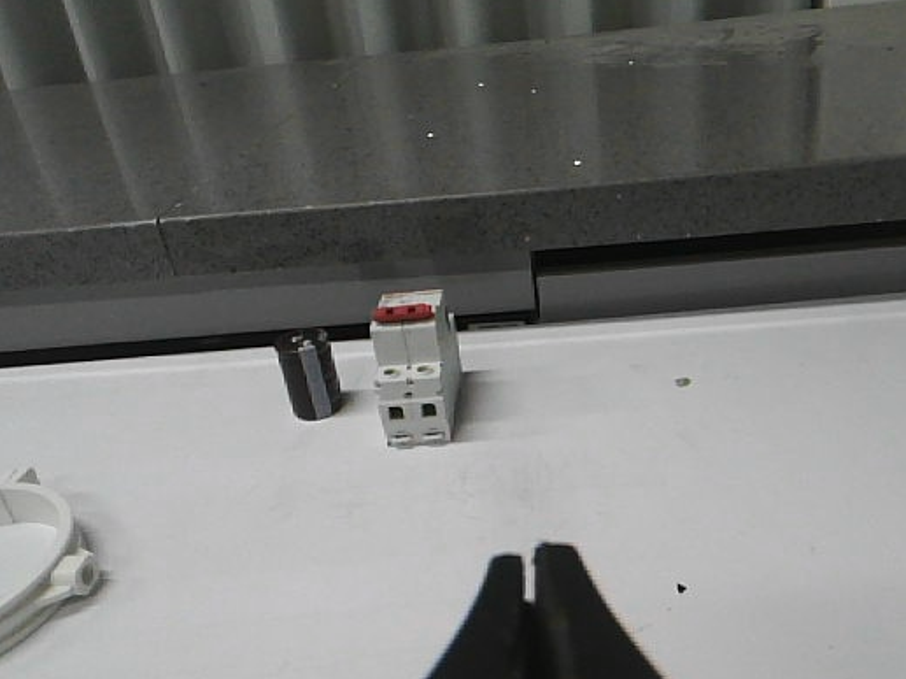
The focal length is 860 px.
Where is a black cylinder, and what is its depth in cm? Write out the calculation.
Location: (304, 350)
Edges: (298, 330), (321, 418)
Apparent size = √((321 - 298)² + (418 - 330)²) = 91 px
True size ≈ 5.2 cm
Distance = focal length × true size / apparent size = 860 × 5.2 / 91 = 49.1 cm
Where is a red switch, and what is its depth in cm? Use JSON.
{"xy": [412, 313], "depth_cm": 45.2}
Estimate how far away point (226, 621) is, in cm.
36.5
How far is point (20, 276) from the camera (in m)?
0.565
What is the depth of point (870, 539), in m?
0.370
